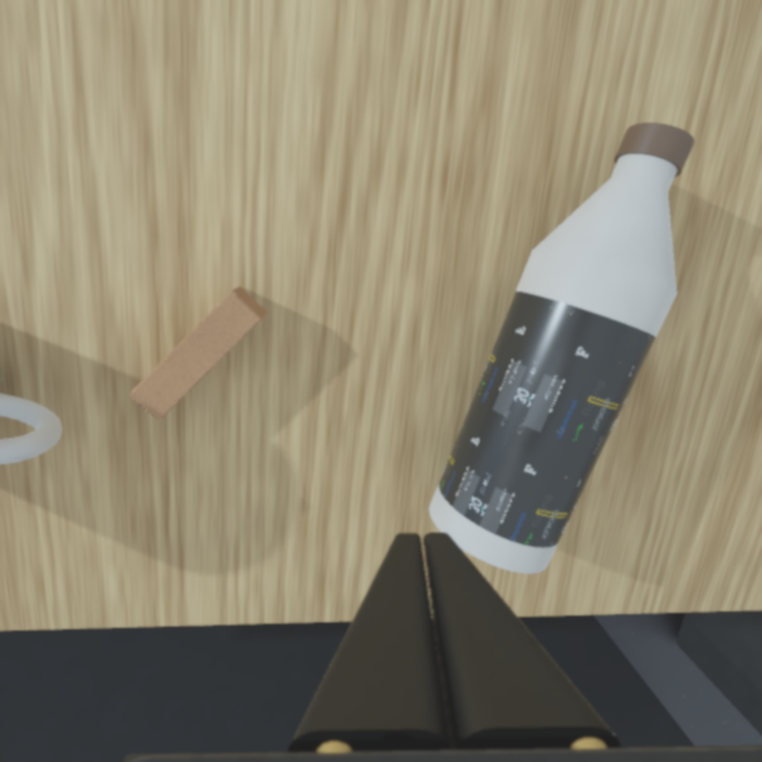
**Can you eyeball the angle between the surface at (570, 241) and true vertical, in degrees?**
22

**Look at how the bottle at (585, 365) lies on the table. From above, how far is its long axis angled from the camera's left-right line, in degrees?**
71

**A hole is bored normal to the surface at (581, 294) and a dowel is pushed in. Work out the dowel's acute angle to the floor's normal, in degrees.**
37

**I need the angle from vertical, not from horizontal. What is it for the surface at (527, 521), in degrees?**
84

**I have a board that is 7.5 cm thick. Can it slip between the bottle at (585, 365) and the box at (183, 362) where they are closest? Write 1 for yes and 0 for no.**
1

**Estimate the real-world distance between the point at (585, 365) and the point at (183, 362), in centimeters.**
18.5

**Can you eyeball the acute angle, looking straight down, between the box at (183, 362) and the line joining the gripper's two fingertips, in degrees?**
42

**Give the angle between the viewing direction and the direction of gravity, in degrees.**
17

